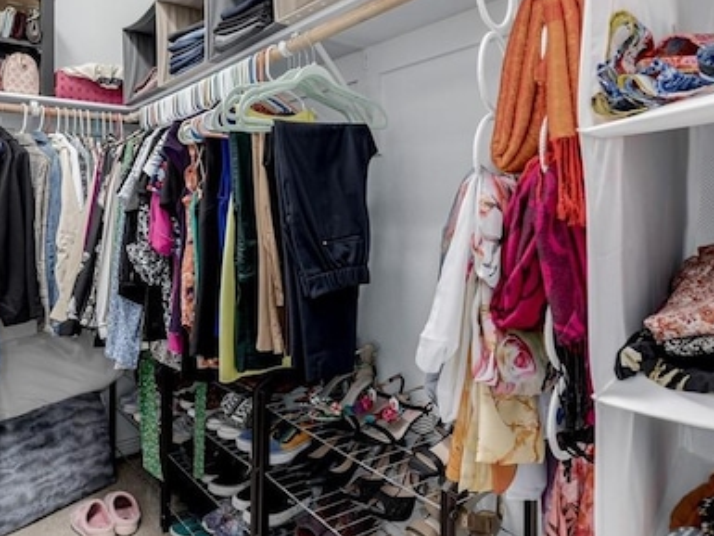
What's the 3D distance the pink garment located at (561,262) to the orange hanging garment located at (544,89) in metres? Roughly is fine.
0.30
